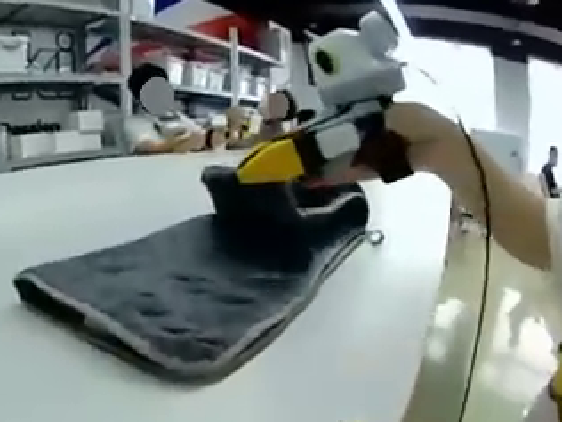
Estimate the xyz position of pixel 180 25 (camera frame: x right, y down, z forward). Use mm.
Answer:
(-1026, -2258, 4016)

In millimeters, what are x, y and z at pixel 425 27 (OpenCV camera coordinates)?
(2616, -2965, 5317)

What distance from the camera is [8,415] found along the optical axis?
0.380 feet

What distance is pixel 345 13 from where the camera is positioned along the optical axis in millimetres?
5164

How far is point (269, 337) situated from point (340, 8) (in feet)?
19.38

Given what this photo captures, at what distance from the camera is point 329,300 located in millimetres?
293

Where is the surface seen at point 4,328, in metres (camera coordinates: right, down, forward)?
(-0.175, 0.074, 0.183)

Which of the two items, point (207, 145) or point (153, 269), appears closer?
point (153, 269)

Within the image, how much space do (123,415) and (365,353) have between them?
0.493 ft

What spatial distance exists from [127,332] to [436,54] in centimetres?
651.4

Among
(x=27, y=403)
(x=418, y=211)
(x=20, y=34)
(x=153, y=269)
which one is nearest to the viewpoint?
(x=27, y=403)

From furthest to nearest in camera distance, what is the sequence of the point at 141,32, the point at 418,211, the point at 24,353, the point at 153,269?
the point at 141,32 > the point at 418,211 > the point at 153,269 > the point at 24,353

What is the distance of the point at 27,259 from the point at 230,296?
0.706 ft

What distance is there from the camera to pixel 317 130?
281 mm

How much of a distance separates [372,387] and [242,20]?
18.921 ft

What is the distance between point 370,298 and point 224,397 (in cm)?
17.4

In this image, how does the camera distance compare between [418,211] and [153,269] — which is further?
[418,211]

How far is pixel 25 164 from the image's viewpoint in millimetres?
1929

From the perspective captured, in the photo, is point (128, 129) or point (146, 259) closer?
point (146, 259)

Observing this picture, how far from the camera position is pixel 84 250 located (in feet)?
1.12

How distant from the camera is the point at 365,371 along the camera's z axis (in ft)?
0.67

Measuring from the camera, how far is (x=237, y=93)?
3.92m

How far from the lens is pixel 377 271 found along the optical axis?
36.9 centimetres
